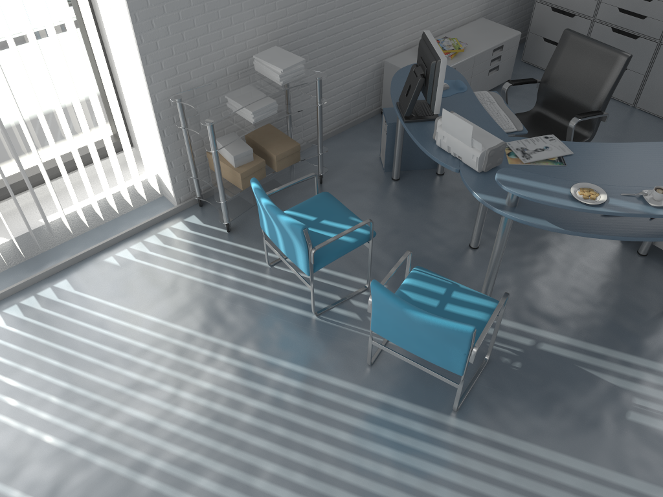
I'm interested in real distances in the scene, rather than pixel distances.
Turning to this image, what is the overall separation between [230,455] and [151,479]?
0.36m

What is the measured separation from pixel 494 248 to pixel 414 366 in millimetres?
749

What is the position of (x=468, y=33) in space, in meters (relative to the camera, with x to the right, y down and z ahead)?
(1.15, -1.81, 4.84)

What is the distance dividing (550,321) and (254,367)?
5.48ft

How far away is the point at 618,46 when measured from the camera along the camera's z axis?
15.6 feet

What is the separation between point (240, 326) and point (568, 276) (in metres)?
1.99

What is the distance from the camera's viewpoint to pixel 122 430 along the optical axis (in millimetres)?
2778

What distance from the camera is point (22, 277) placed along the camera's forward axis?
3.50 m

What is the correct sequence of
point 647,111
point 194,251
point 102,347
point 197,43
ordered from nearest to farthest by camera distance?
point 102,347 → point 197,43 → point 194,251 → point 647,111

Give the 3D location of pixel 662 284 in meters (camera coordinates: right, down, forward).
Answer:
(1.98, 0.22, 3.45)

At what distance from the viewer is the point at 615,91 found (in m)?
4.96

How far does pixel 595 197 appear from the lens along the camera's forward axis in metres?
2.60

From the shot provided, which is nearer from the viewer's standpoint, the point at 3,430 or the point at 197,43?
the point at 3,430

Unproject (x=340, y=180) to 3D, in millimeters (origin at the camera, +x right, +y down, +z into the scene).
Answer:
(69, -499, 4193)

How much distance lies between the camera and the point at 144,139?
139 inches

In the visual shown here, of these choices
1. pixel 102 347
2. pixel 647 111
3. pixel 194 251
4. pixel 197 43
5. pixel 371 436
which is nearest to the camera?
pixel 371 436

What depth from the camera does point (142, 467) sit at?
265 centimetres

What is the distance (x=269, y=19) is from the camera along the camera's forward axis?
363cm

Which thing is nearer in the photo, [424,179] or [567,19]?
[424,179]

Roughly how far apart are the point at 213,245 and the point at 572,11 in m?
3.68

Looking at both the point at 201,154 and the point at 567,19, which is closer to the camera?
the point at 201,154

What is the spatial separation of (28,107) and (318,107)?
1776 mm

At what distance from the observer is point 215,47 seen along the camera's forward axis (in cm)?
348
